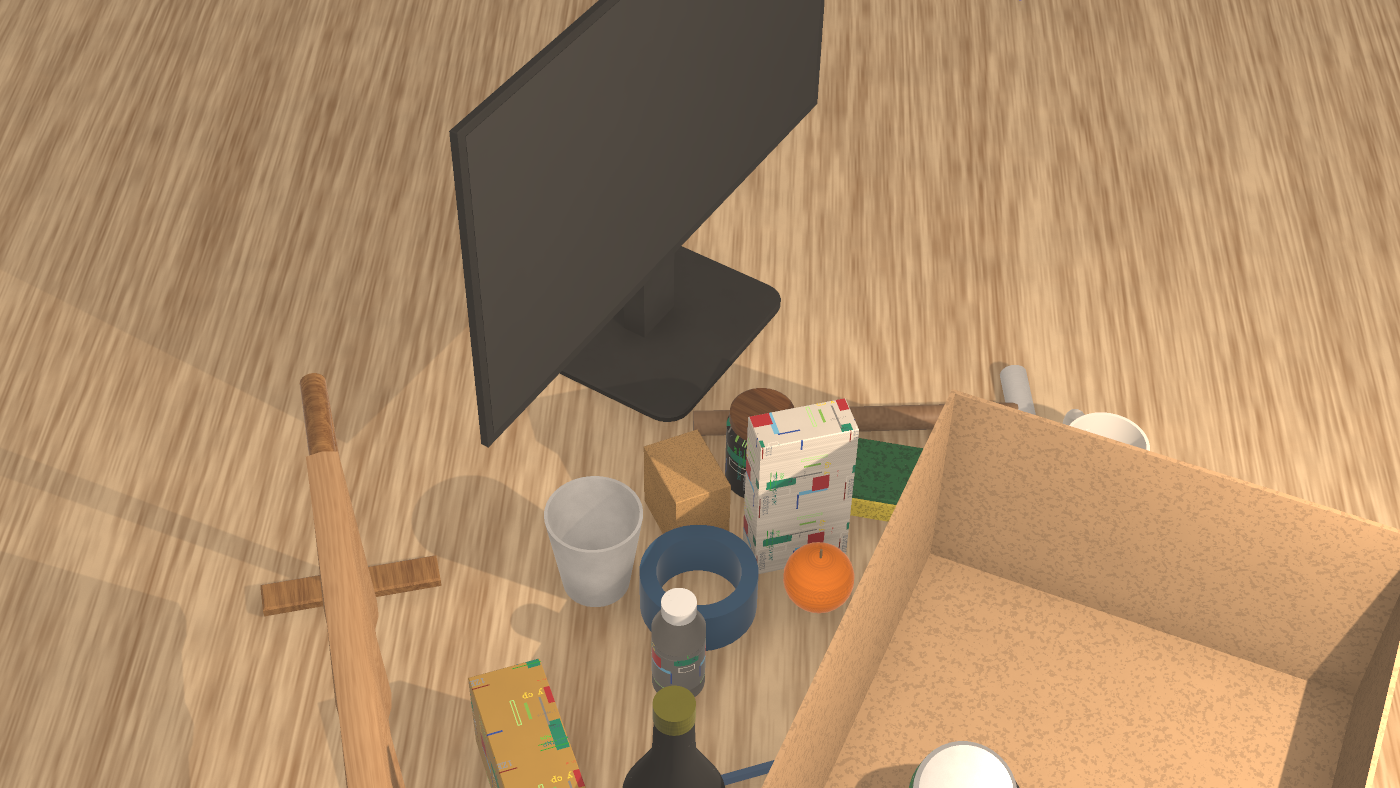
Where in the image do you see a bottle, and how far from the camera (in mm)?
[678,643], 1669 mm

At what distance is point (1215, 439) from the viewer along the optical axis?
6.385 ft

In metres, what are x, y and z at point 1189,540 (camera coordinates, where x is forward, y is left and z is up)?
(1.688, -0.416, -0.125)

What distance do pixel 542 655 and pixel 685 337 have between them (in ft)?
1.34

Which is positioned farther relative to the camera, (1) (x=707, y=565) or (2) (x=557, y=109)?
(1) (x=707, y=565)

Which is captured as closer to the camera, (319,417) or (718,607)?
(319,417)

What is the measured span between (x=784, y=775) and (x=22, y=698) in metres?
0.70

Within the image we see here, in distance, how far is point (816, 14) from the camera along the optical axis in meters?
2.03

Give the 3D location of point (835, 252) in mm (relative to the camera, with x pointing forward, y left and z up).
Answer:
(2123, -145, 151)

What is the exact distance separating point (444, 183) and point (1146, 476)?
35.33 inches

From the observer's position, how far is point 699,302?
205.4 centimetres

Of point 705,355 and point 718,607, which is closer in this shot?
point 718,607

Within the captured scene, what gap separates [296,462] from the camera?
75.23 inches

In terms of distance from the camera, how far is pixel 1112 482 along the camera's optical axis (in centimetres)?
167.8

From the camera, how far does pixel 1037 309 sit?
2.07m

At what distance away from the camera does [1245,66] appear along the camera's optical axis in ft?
7.72

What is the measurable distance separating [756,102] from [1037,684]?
2.126ft

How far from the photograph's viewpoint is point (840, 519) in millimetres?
1797
